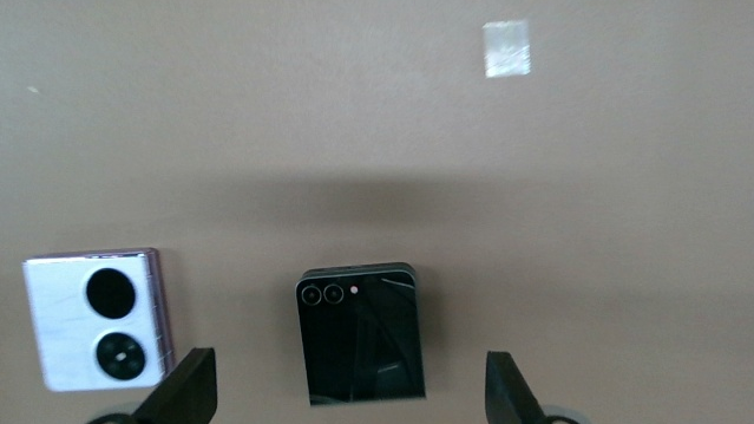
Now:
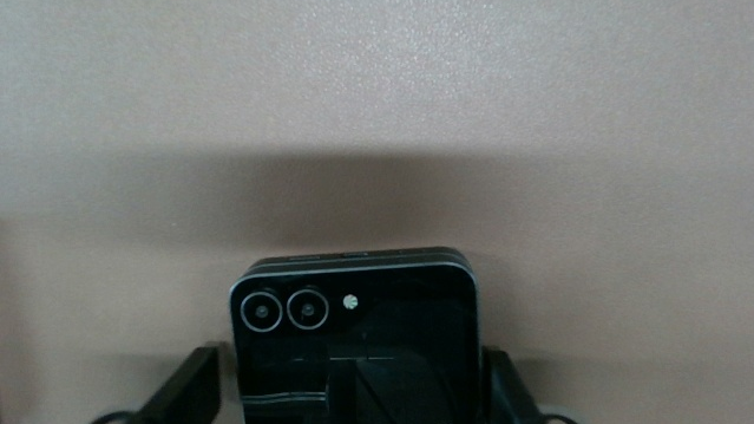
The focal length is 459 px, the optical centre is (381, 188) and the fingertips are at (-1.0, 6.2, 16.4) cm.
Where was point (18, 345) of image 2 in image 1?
[182, 291]
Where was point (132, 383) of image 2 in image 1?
[241, 306]
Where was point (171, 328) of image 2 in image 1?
[260, 273]
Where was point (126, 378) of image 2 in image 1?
[239, 303]
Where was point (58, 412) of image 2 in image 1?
[203, 325]
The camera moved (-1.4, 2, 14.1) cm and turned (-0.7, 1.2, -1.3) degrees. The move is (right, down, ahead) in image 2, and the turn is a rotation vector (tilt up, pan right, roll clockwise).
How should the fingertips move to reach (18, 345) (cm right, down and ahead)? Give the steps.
Match in image 1: (182, 291)
Lens distortion: small
Without the rotation = (182, 291) rotated by (0.7, -1.2, 1.3) degrees = (169, 281)
Disparity in x = 169 - 18 = 151 px
Pixels from centre = 169 - 381 = -212 px
Depth = (focal length * move right - pixels from centre * move ahead) / disparity = (459 * (-1.4) - (-212) * 14.1) / 151 = (-642.6 - (-2989.2)) / 151 = 2346.6 / 151 = 15.5 cm
Right of the camera: about -12.4 cm
Down from the camera: about 5.4 cm
From the fingertips = (right, down, depth) - fingertips = (-12.4, 5.4, 15.5) - (-1.0, 6.2, 16.4) = (-11.4, -0.8, -0.9) cm
If I closed now, would that point be between the fingertips? no
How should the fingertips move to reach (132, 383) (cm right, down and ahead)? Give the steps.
Match in image 1: (241, 306)
Lens distortion: small
Without the rotation = (241, 306) rotated by (0.7, -1.2, 1.3) degrees = (228, 297)
Disparity in x = 228 - 132 = 96 px
Pixels from centre = 228 - 381 = -153 px
Depth = (focal length * move right - pixels from centre * move ahead) / disparity = (459 * (-1.4) - (-153) * 14.1) / 96 = (-642.6 - (-2157.3)) / 96 = 1514.7 / 96 = 15.8 cm
Right of the camera: about -8.7 cm
Down from the camera: about 6.8 cm
From the fingertips = (right, down, depth) - fingertips = (-8.7, 6.8, 15.8) - (-1.0, 6.2, 16.4) = (-7.7, 0.6, -0.6) cm
If I closed now, would that point be between the fingertips? no
